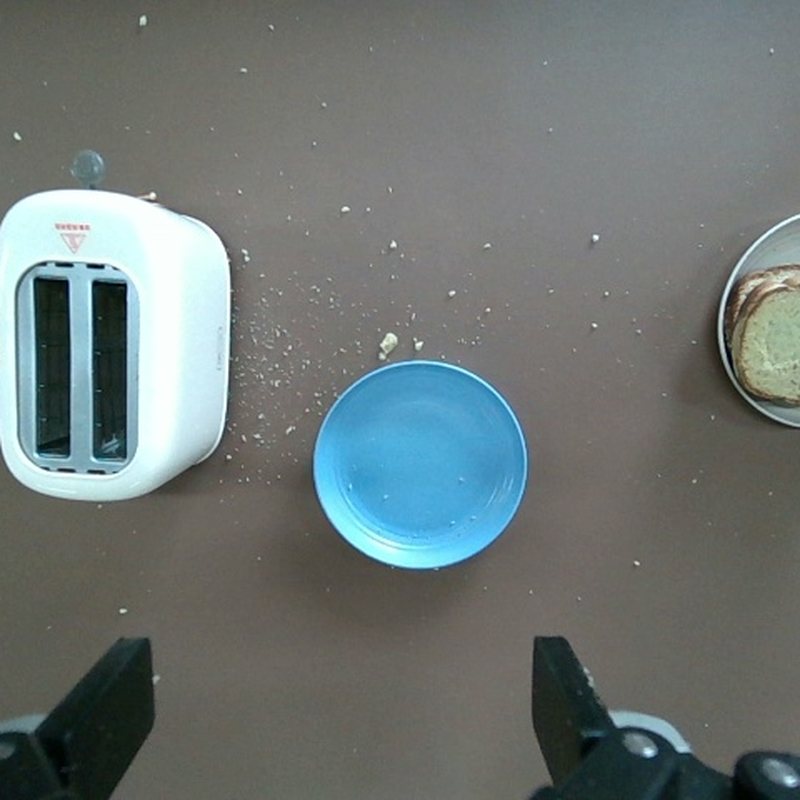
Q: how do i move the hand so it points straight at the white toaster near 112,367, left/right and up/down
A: Left by 7.5 inches, then up by 2.5 inches.
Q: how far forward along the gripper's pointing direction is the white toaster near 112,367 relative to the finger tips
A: 12.3 inches.
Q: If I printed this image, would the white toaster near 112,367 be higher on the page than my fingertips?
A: Yes.
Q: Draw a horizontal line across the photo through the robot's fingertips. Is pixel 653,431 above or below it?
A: Above.
